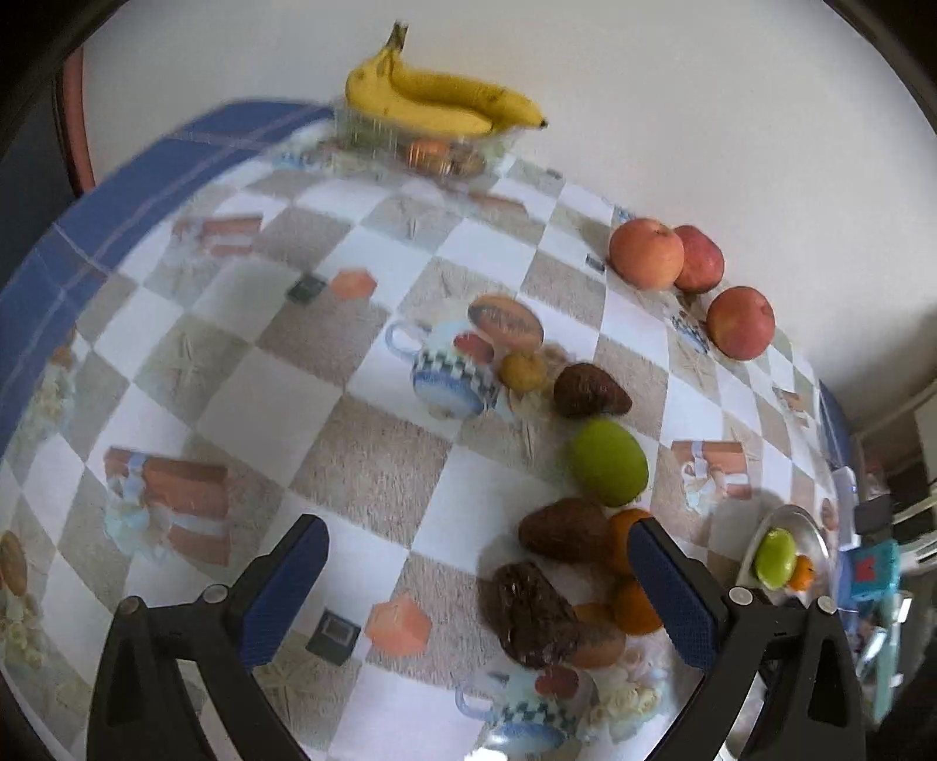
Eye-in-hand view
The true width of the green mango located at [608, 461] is 1.6 in.
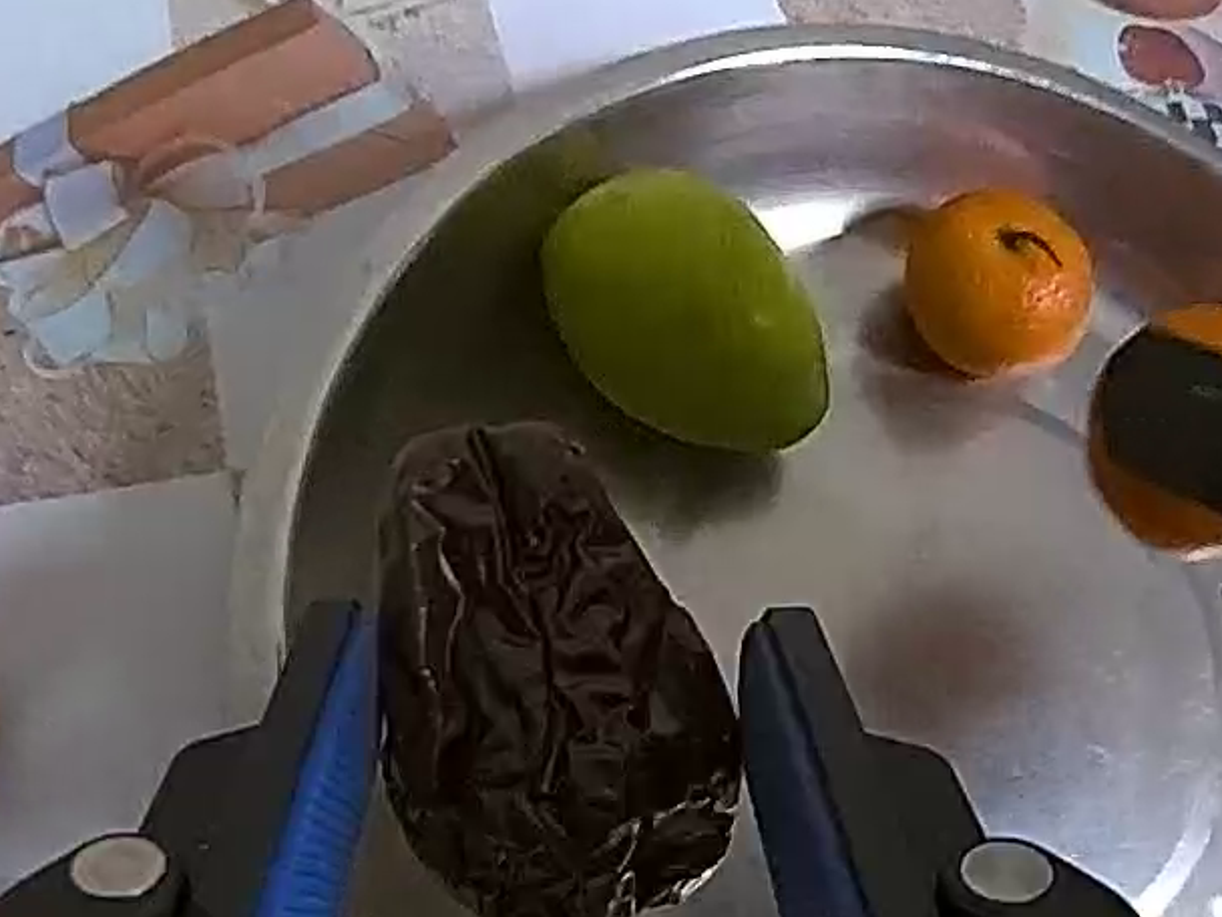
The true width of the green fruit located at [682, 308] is 1.5 in.
